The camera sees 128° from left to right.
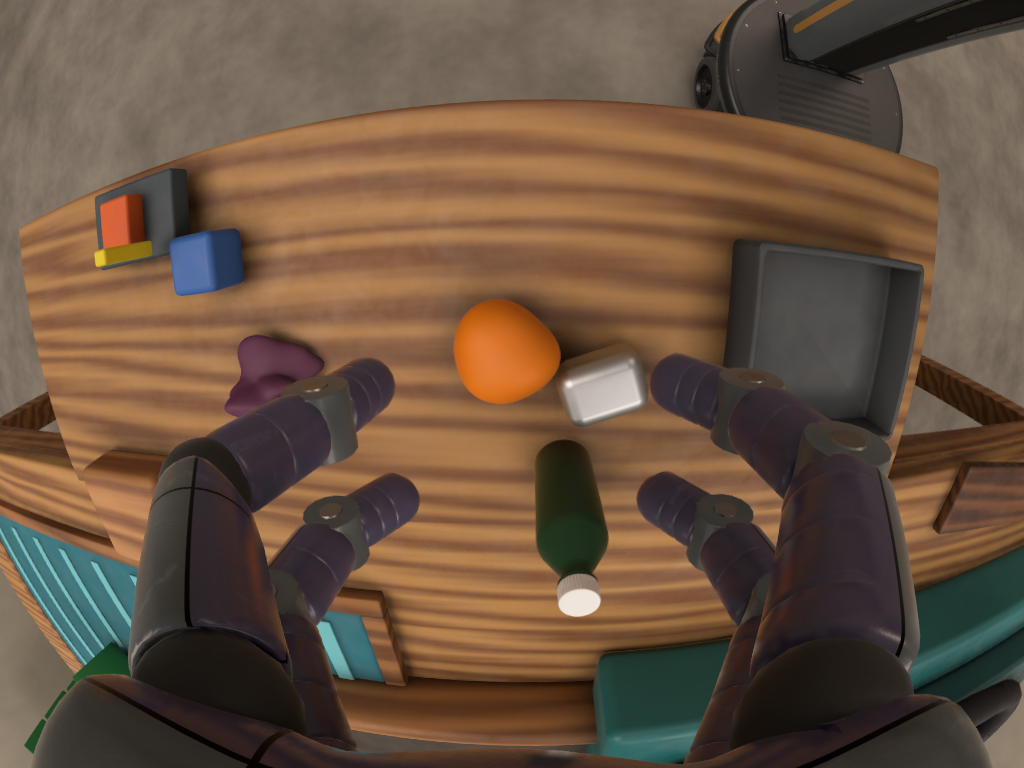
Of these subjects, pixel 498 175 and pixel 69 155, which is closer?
pixel 498 175

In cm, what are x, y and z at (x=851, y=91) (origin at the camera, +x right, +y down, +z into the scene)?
(86.6, -74.6, 77.3)

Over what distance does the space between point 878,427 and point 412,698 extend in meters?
0.748

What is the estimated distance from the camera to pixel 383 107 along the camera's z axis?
1085 millimetres

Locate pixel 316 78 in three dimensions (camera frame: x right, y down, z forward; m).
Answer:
(-0.571, -0.892, 1.048)

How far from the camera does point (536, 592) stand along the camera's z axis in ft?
1.799

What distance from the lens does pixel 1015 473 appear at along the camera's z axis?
451 mm

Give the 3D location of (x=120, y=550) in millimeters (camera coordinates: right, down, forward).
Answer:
(-586, 249, 478)

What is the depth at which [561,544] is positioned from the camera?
33.1 centimetres

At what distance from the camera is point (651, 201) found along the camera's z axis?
0.384 metres

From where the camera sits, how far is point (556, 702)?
58.1 centimetres

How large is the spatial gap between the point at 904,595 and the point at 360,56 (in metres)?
1.461

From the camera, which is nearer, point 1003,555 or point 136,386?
point 136,386

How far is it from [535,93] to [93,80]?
5.807ft

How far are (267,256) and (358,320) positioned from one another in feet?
0.398

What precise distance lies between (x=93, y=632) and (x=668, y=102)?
2093 millimetres

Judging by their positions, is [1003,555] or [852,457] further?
[1003,555]

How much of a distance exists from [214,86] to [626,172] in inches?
57.72

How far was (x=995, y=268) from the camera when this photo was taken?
3.630 feet

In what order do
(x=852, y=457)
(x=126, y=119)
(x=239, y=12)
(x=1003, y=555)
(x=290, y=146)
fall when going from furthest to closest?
(x=126, y=119), (x=239, y=12), (x=1003, y=555), (x=290, y=146), (x=852, y=457)

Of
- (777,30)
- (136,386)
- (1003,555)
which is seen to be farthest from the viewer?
(777,30)

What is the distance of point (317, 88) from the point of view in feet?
3.477

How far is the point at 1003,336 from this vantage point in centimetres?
120.0
